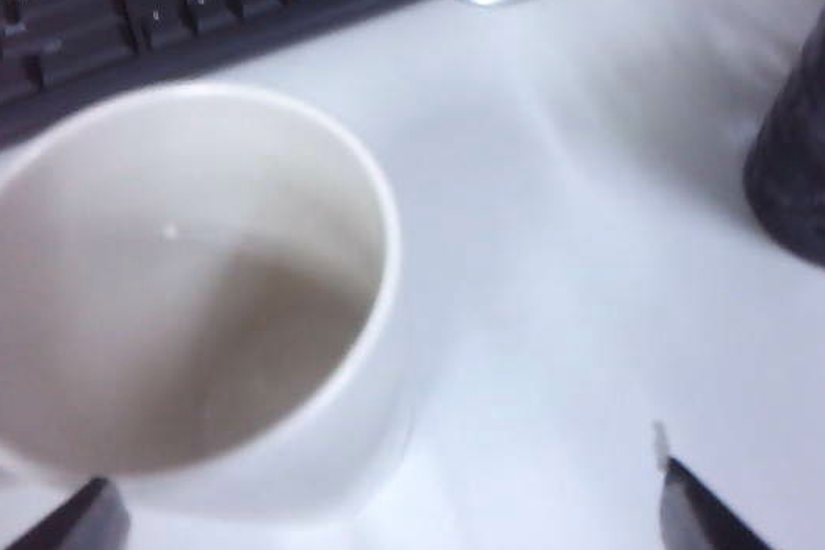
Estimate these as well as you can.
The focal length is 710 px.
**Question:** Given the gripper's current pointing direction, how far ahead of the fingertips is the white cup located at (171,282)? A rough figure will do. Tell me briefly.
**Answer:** Around 4 inches forward.

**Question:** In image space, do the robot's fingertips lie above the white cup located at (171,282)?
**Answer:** No.

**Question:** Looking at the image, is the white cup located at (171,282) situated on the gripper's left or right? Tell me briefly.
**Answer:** I'm going with left.

